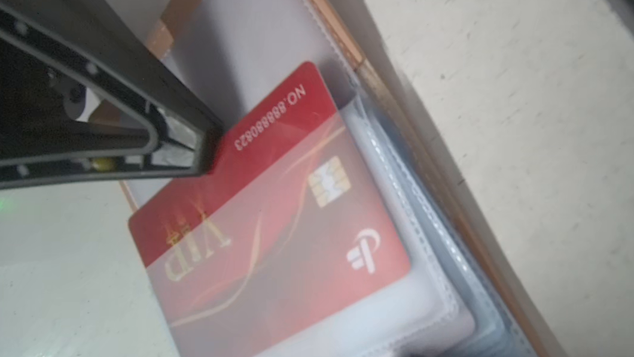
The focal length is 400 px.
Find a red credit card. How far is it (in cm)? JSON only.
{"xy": [266, 241], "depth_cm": 10.5}
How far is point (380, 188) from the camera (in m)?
0.09
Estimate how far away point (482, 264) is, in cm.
9.3
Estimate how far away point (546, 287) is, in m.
0.09
